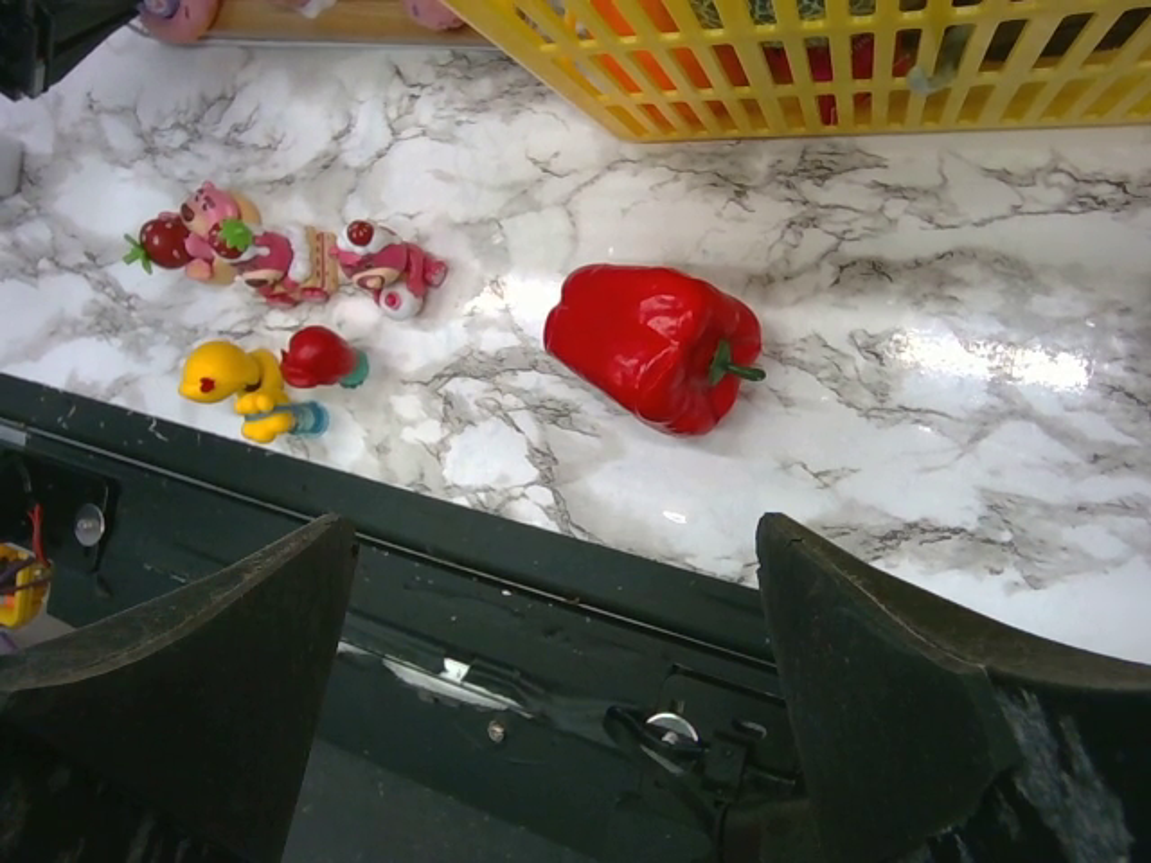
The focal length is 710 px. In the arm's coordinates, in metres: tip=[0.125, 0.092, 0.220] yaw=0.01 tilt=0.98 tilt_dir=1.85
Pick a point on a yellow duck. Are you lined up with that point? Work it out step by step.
Yellow duck: pixel (222, 369)
Going straight down, the gripper lands at: (726, 497)
Offset right in the picture ≈ -0.276 m
Offset up in the picture ≈ 0.075 m
Picture right, in the arm's axes = (cos(yaw), sin(yaw)) = (cos(0.01), sin(0.01)) = (1.000, 0.010)
Picture up, in the arm's axes = (-sin(yaw), cos(yaw)) = (-0.010, 1.000)
Move = offset right × picture right + offset up × picture up = -0.276 × (1.000, 0.010) + 0.075 × (-0.010, 1.000) = (-0.277, 0.072) m
Target = tip + move = (0.125, 0.092) + (-0.277, 0.072) = (-0.152, 0.164) m
Length of the move = √((-0.277)² + 0.072²) = 0.286 m
Lined up (within 0.02 m)? 0.286 ≥ 0.02, so no
